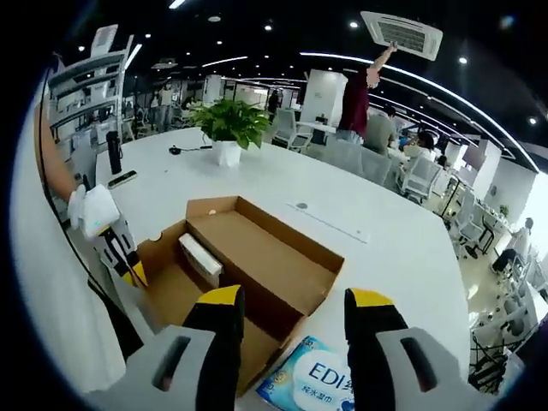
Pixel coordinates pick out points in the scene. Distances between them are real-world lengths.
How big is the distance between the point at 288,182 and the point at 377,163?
77.5cm

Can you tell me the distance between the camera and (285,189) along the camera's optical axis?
71.6 centimetres

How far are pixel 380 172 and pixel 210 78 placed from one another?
6.636 meters

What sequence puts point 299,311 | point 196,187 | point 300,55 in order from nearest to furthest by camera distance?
1. point 299,311
2. point 196,187
3. point 300,55

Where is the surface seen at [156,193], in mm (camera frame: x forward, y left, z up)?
(541, 481, 63)

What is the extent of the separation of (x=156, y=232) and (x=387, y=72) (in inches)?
216.98

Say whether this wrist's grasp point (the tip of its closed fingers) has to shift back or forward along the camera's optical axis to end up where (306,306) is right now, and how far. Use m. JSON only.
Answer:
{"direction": "forward", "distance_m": 0.108}

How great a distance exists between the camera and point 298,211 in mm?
598

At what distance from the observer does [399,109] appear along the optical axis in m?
4.244

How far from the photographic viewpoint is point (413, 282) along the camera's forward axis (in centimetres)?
39.5

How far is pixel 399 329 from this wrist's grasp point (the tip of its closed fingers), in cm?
8.2

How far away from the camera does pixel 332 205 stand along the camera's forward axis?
2.226 ft

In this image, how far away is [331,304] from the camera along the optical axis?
32.9cm

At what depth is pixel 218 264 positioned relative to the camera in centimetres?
29.0

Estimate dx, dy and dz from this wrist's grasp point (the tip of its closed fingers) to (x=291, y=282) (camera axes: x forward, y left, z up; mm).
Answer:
(154, 3, -63)

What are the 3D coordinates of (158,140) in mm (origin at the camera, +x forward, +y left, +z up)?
(1128, 1043, 565)

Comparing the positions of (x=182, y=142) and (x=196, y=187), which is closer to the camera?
(x=196, y=187)

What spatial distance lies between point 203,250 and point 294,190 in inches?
19.05

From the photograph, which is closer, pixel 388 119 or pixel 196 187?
pixel 196 187

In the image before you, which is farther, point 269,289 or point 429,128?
point 429,128

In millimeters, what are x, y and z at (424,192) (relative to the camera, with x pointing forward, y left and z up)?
(1974, -1909, 246)

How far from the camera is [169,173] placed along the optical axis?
681 millimetres

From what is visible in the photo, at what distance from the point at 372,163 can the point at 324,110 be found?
14.450 ft

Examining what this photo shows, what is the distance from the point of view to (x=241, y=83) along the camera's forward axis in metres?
5.233

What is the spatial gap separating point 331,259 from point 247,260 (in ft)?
0.557

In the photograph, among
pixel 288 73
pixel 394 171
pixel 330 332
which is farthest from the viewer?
pixel 288 73

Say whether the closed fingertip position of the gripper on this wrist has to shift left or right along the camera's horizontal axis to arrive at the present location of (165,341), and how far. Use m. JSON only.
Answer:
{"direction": "left", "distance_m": 0.060}
